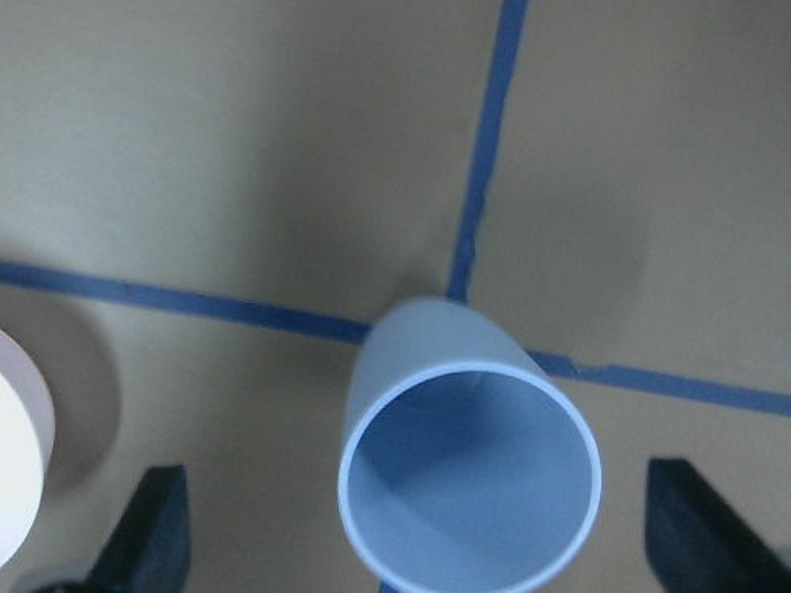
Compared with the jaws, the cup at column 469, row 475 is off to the right.
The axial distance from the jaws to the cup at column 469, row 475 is 0.143 metres.
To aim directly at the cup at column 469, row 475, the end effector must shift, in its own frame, down.
